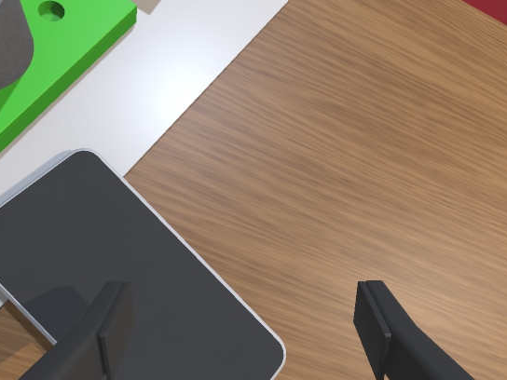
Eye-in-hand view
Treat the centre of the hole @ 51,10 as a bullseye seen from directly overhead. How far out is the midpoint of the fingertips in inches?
Roughly 6.4 in.

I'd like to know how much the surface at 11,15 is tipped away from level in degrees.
Roughly 90 deg.

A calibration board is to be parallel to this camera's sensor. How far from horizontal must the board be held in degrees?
Roughly 24 deg.

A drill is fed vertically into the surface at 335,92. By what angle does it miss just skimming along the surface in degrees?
Roughly 90 deg.

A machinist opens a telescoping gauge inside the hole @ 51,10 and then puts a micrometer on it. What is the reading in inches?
Roughly 0.5 in.

